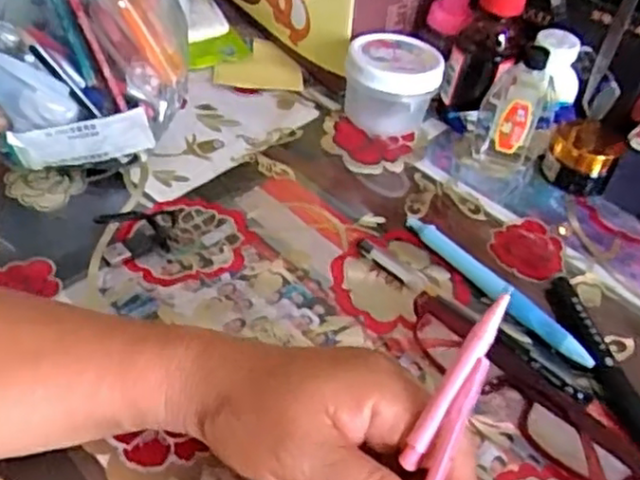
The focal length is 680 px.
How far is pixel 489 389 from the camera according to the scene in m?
0.346

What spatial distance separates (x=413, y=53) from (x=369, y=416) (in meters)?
0.310

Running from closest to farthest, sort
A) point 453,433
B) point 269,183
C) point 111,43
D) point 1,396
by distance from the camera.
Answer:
point 453,433 < point 1,396 < point 111,43 < point 269,183

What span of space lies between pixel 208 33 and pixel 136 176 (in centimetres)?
18.1

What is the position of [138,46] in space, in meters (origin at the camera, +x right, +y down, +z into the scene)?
(-0.105, -0.113, 0.393)

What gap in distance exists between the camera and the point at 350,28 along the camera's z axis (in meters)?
0.484

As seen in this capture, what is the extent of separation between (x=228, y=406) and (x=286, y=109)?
0.295 metres

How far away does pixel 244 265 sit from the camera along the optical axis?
39.0cm

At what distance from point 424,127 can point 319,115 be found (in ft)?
0.256

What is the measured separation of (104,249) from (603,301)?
287 mm

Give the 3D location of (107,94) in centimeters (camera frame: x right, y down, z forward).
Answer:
(-12.7, -8.7, 40.3)

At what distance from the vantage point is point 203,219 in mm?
412

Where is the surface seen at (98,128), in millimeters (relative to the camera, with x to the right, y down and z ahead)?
(-134, -67, 406)

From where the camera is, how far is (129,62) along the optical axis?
0.405 meters

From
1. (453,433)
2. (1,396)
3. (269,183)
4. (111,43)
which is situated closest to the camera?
(453,433)

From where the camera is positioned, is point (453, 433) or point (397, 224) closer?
point (453, 433)

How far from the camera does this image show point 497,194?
462 mm

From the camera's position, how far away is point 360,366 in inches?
9.90

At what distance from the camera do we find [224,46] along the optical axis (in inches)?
21.41

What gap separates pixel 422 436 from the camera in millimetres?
237

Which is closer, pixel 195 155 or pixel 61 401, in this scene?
pixel 61 401

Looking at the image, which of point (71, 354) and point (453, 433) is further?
point (71, 354)

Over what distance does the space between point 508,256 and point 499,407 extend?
10.7 cm
